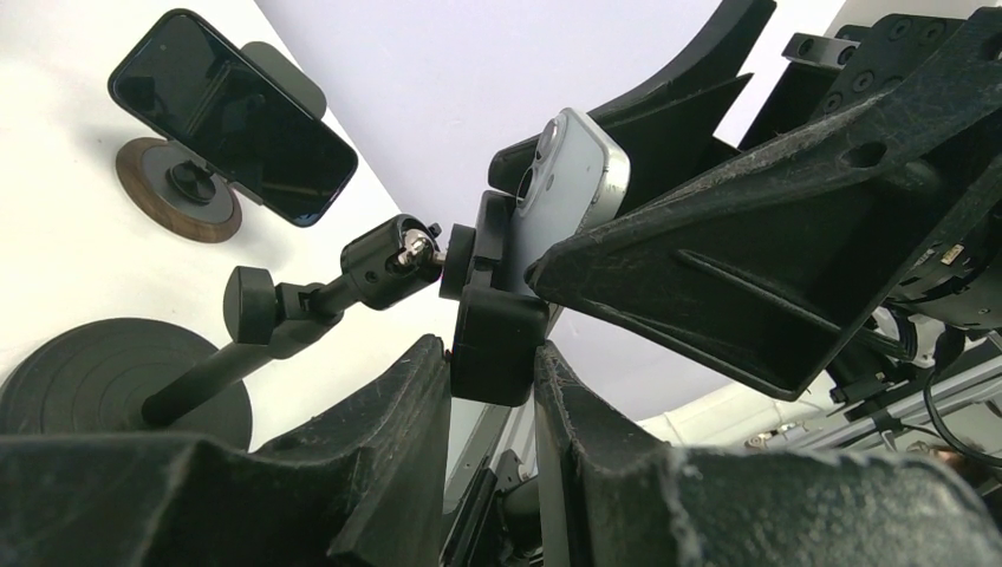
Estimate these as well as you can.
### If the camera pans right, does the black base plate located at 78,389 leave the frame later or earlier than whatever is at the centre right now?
earlier

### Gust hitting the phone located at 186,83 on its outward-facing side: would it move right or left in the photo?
right

